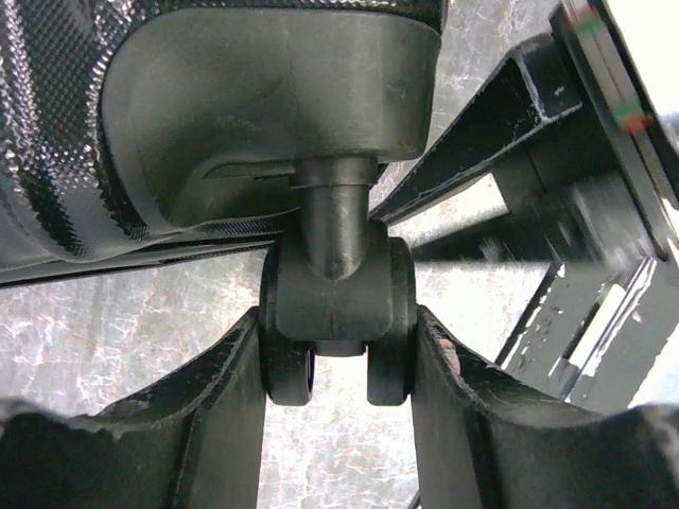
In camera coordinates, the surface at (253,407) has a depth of 4.2 inches.
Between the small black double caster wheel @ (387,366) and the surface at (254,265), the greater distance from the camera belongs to the surface at (254,265).
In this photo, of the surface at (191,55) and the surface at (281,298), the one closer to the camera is the surface at (191,55).
